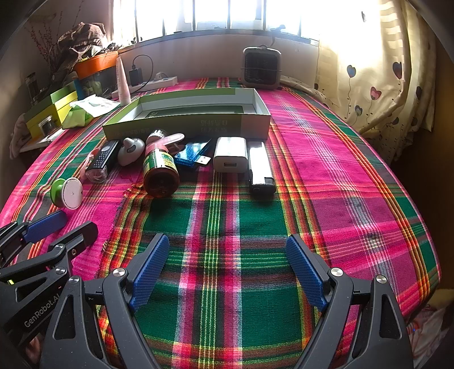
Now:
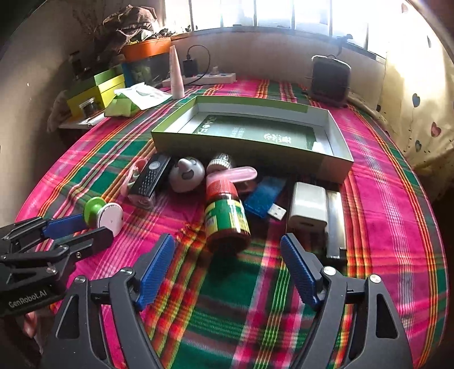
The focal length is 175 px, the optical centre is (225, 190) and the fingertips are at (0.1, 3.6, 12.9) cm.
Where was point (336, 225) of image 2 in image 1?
[257, 161]
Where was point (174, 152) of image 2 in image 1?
[122, 139]
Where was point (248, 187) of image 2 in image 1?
[179, 149]
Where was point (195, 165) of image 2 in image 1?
[137, 141]
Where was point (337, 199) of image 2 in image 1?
[259, 145]
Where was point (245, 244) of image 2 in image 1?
[175, 183]
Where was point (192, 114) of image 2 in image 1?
[137, 113]
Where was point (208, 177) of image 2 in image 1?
[146, 147]
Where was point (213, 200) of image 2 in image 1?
[147, 155]
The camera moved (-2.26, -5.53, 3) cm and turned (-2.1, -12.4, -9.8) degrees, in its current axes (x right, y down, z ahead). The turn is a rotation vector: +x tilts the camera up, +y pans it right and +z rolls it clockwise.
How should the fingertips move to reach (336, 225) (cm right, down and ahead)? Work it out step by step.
Same point in image 1: (257, 161)
Lens distortion: too large to triangulate
Estimated depth ≈ 12.9 cm
Right of the camera ≈ 9.6 cm
Down from the camera ≈ 3.0 cm
From the fingertips = (right, down, depth) - fingertips = (9.6, 3.0, 12.9) - (0.1, 3.6, 12.9) = (9.5, -0.6, 0.0) cm
Would the fingertips close on that exact spot? no
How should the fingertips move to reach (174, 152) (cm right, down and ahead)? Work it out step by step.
Same point in image 1: (122, 139)
Lens distortion: too large to triangulate
Estimated depth ≈ 21.0 cm
Right of the camera ≈ -6.4 cm
Down from the camera ≈ -4.8 cm
From the fingertips = (right, down, depth) - fingertips = (-6.4, -4.8, 21.0) - (0.1, 3.6, 12.9) = (-6.5, -8.4, 8.1) cm
Would the fingertips close on that exact spot? no
